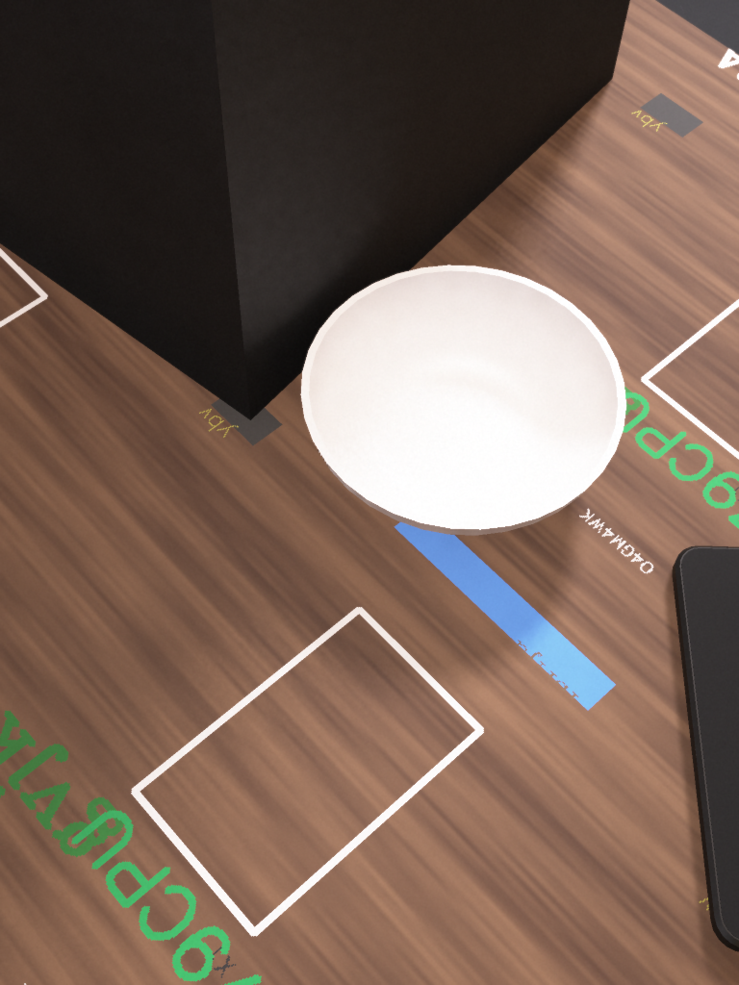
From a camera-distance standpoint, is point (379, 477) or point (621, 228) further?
point (621, 228)

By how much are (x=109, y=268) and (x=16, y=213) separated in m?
0.05

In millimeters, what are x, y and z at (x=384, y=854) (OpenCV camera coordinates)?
(5, 119, 436)

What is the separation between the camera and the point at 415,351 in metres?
0.54

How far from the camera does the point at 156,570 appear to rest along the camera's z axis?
490mm

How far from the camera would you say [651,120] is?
0.62 meters

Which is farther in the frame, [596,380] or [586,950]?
[596,380]

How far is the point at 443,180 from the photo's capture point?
1.786 ft

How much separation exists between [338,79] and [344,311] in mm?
104

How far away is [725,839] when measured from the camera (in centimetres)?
43.3

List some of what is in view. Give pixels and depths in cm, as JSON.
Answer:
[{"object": "bowl", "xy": [463, 399], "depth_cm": 52.9}]

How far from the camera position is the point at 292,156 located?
437 mm

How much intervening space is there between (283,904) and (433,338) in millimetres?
231

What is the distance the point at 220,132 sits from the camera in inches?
15.68

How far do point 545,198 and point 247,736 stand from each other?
0.28 meters

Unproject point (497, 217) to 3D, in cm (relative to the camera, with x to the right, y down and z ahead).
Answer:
(5.7, -12.2, 58.6)

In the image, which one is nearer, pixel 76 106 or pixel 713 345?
pixel 76 106

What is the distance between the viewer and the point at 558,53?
22.28 inches
